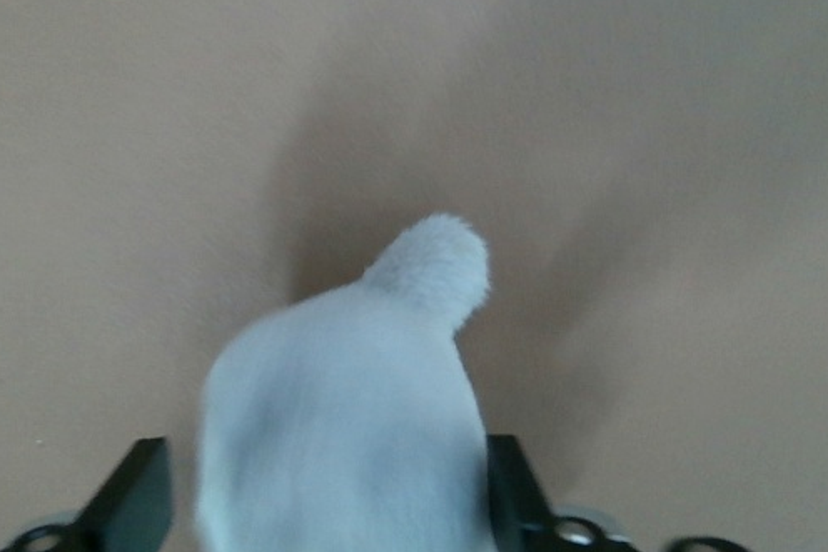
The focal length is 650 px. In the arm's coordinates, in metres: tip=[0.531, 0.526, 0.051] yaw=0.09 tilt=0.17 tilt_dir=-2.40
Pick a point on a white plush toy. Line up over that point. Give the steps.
White plush toy: at (351, 462)
Where the gripper would land: (327, 455)
Gap right in the picture ≈ 0.010 m
Gap up in the picture ≈ 0.014 m
Picture right, in the arm's axes = (cos(yaw), sin(yaw)) = (cos(0.09), sin(0.09)) = (0.996, 0.090)
Picture up, in the arm's axes = (-sin(yaw), cos(yaw)) = (-0.090, 0.996)
Move = gap right * picture right + gap up * picture up = 0.010 * (0.996, 0.090) + 0.014 * (-0.090, 0.996) = (0.009, 0.015) m
New position = tip + move = (0.531, 0.526) + (0.009, 0.015) = (0.540, 0.541) m
Length of the move = sqrt(0.009^2 + 0.015^2) = 0.017 m
Lined up to begin with (within 0.02 m)? 0.017 < 0.02, so yes
